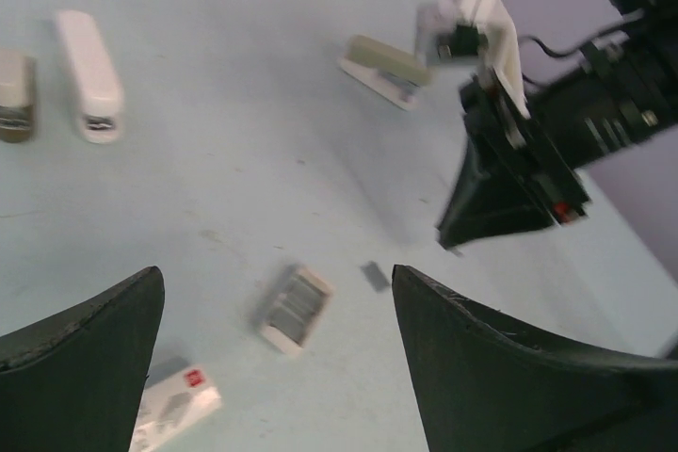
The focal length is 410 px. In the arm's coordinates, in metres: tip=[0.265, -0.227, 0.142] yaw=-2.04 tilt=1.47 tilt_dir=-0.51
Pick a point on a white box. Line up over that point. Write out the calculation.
White box: pixel (181, 400)
Spot straight below the gripper: (197, 364)
Gap right in the picture ≈ -0.011 m
Gap up in the picture ≈ -0.025 m
Picture right, in the arm's axes = (cos(yaw), sin(yaw)) = (cos(-2.04), sin(-2.04)) = (-0.452, -0.892)
Picture up, in the arm's axes = (-sin(yaw), cos(yaw)) = (0.892, -0.452)
Move = gap right × picture right + gap up × picture up = -0.011 × (-0.452, -0.892) + (-0.025) × (0.892, -0.452) = (-0.017, 0.021) m
New position = tip + move = (0.265, -0.227) + (-0.017, 0.021) = (0.248, -0.206) m
Length of the move = √((-0.017)² + 0.021²) = 0.027 m
Already lined up (within 0.02 m)? 0.027 ≥ 0.02, so no
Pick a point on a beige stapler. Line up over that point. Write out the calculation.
Beige stapler: pixel (380, 65)
Spot straight below the gripper: (197, 364)
Gap right in the picture ≈ 0.164 m
Gap up in the picture ≈ 0.340 m
Picture right, in the arm's axes = (cos(yaw), sin(yaw)) = (cos(-2.04), sin(-2.04)) = (-0.452, -0.892)
Picture up, in the arm's axes = (-sin(yaw), cos(yaw)) = (0.892, -0.452)
Move = gap right × picture right + gap up × picture up = 0.164 × (-0.452, -0.892) + 0.340 × (0.892, -0.452) = (0.229, -0.300) m
New position = tip + move = (0.265, -0.227) + (0.229, -0.300) = (0.494, -0.527) m
Length of the move = √(0.229² + (-0.300)²) = 0.377 m
Already lined up (within 0.02 m)? 0.377 ≥ 0.02, so no
